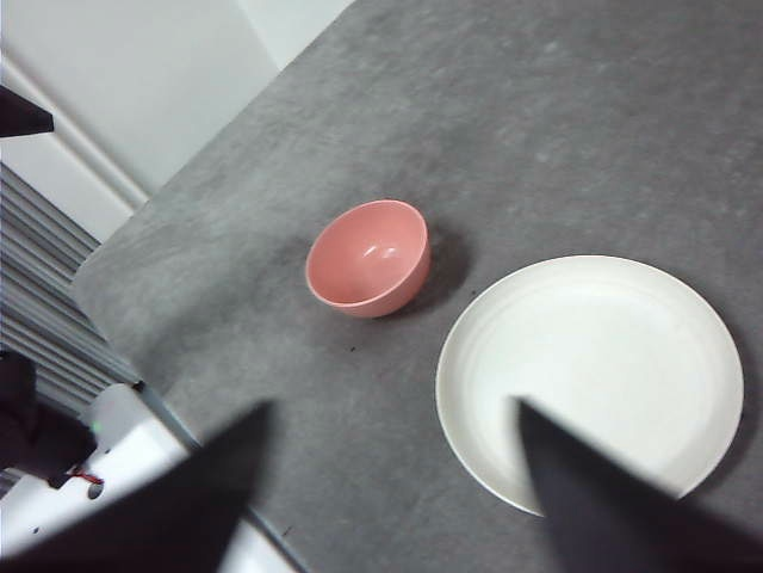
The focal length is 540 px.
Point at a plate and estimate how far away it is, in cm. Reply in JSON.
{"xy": [590, 376], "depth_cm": 39.7}
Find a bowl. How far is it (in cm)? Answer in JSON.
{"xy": [366, 256], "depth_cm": 54.3}
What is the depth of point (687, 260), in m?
0.422
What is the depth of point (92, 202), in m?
1.202
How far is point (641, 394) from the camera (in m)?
0.377
